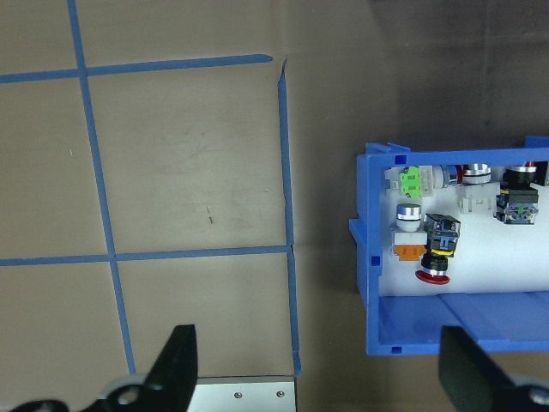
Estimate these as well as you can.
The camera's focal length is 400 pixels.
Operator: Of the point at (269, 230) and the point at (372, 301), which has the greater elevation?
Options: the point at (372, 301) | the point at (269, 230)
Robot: the point at (372, 301)
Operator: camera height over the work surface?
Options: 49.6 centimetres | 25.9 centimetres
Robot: 49.6 centimetres
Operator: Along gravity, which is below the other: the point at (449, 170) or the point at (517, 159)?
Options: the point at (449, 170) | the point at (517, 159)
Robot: the point at (449, 170)
